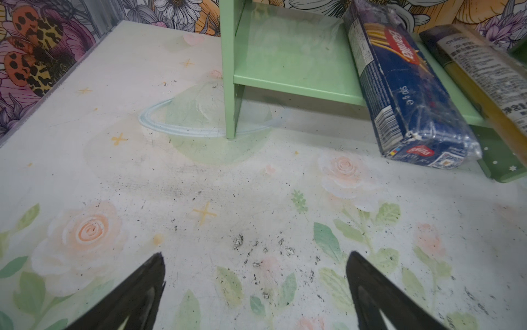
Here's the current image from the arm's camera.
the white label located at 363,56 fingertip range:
25.7 cm
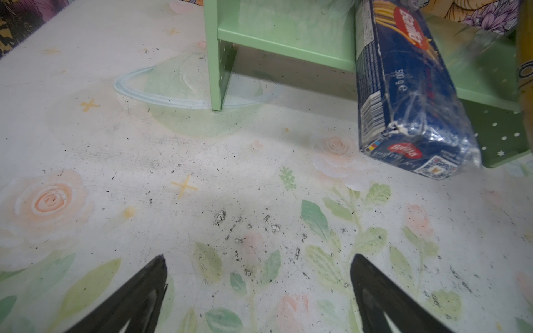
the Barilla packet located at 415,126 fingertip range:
13.0 cm
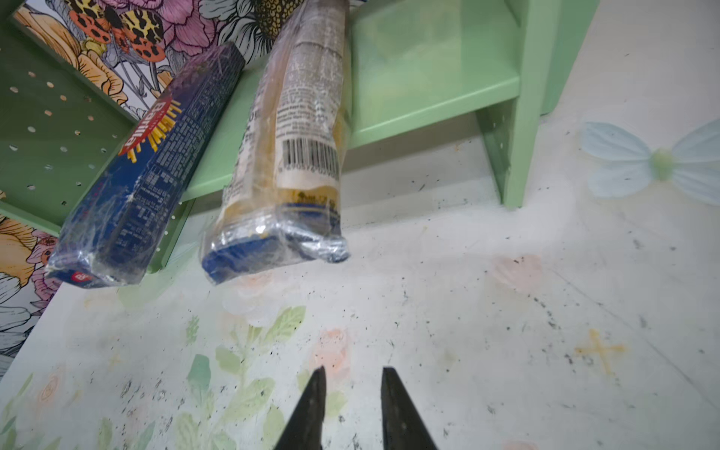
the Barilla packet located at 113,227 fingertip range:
19.5 cm
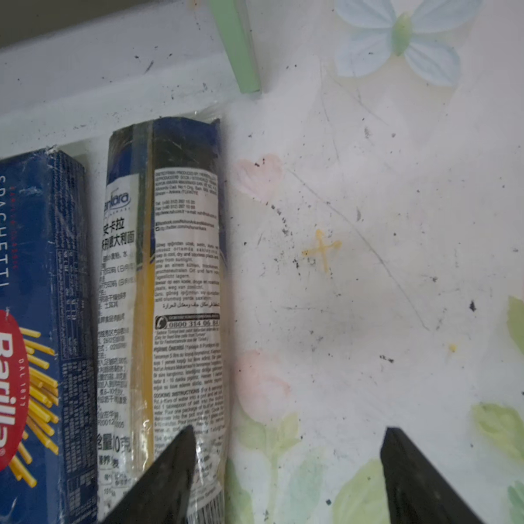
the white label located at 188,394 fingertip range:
8.0 cm
